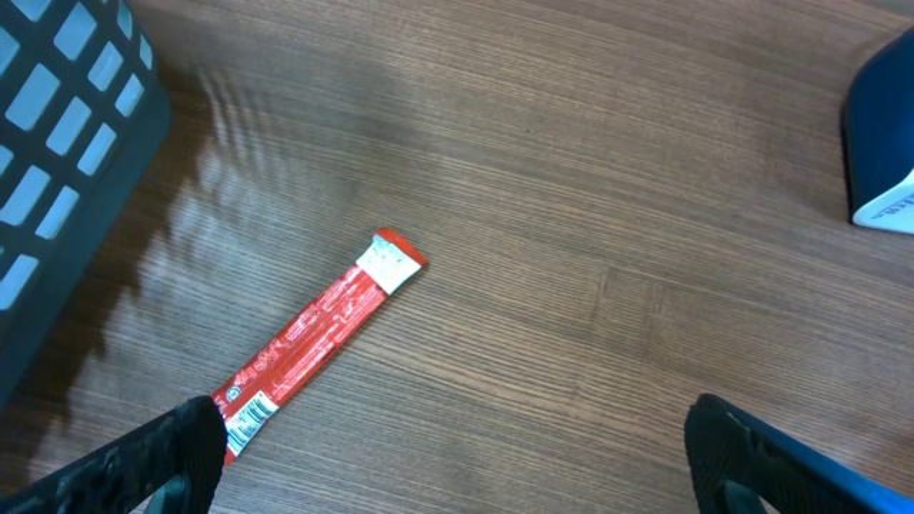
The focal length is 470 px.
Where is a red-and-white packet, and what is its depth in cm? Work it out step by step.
Pixel: (264, 384)
Endpoints: (287, 324), (324, 360)
Size in the image = √((324 - 287)² + (360 - 324)²) = 52 px
Actual size ≈ 2.8 cm
Distance = focal length · actual size / size in the image = 470 · 2.8 / 52 = 25.3 cm
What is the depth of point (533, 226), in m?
0.29
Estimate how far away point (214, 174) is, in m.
0.29
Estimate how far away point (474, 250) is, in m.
0.28
